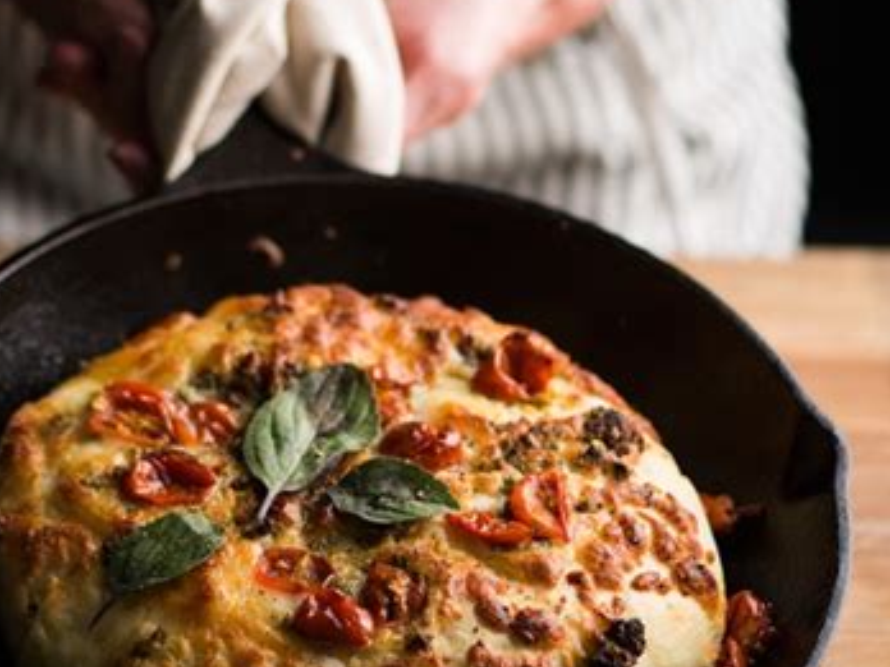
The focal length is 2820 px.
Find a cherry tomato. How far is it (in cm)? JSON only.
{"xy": [520, 366], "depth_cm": 87.6}
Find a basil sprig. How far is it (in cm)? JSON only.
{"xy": [310, 428], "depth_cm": 83.1}
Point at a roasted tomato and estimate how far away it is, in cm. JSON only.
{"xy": [740, 650], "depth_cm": 82.0}
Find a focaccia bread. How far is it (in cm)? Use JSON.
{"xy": [343, 578], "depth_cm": 79.8}
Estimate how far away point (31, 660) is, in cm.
80.7
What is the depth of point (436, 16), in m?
1.035
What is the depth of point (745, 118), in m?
1.268
